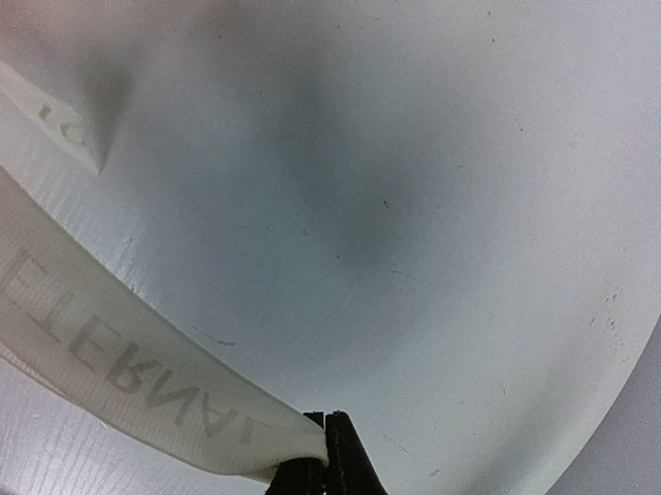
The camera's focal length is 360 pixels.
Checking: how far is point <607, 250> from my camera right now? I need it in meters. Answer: 0.184
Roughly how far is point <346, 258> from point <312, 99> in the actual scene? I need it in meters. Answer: 0.055
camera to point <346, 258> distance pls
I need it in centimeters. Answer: 12.3
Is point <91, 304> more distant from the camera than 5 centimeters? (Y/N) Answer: Y
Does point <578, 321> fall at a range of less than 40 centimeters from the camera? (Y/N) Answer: Y
